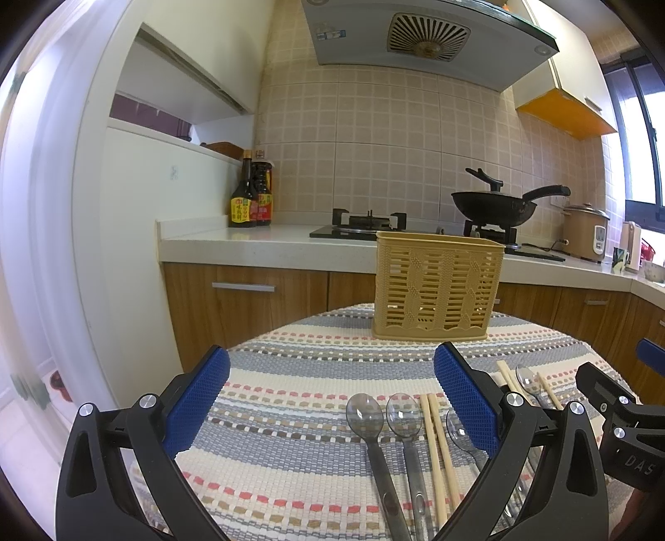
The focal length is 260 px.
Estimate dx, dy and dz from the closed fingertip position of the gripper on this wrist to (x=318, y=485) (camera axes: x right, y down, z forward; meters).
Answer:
(-0.010, 0.117, 0.009)

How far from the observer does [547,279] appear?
0.432 m

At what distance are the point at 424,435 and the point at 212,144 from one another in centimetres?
100.7

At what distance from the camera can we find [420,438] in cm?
18.0

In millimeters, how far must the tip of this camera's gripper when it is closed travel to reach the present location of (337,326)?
260

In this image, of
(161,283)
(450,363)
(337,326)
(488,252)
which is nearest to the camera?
(450,363)

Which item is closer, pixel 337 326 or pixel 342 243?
pixel 337 326

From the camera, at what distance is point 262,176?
2.859 ft

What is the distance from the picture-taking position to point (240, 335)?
0.535 metres

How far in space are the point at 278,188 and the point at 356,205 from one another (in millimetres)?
335

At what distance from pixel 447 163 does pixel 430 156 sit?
3.12 inches

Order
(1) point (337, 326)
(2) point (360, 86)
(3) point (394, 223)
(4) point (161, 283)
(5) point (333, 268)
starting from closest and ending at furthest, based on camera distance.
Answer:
(1) point (337, 326) < (5) point (333, 268) < (4) point (161, 283) < (3) point (394, 223) < (2) point (360, 86)

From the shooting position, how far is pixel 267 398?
23.1 cm

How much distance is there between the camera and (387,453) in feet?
0.551

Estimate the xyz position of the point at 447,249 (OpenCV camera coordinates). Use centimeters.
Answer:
(14.7, -3.3, 30.2)

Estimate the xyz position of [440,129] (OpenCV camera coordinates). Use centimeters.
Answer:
(46.6, -62.9, 89.5)

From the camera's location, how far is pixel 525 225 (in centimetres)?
95.3

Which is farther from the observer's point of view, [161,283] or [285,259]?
[161,283]

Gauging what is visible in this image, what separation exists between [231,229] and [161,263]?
0.274m

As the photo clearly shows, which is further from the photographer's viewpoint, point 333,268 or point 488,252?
point 333,268

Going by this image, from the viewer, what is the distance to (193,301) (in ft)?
1.718

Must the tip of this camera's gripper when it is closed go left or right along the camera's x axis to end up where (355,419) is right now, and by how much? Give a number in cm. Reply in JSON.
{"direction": "right", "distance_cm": 2.0}

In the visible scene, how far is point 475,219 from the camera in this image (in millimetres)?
724

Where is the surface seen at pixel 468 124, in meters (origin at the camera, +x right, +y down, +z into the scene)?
(0.608, -0.676, 0.873)

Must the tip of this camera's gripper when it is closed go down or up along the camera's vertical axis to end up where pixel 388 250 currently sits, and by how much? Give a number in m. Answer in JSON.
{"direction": "up", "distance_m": 0.067}

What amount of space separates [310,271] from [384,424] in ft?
1.085

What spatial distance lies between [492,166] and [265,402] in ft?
3.986
